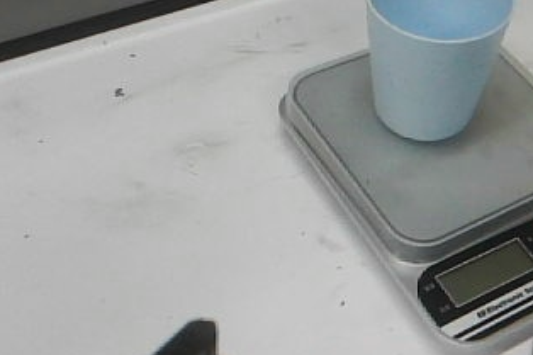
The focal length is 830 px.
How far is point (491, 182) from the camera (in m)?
0.449
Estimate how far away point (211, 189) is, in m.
0.479
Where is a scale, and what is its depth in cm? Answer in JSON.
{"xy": [501, 226], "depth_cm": 44.6}
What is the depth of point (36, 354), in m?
0.404
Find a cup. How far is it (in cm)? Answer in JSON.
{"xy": [442, 5], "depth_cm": 45.2}
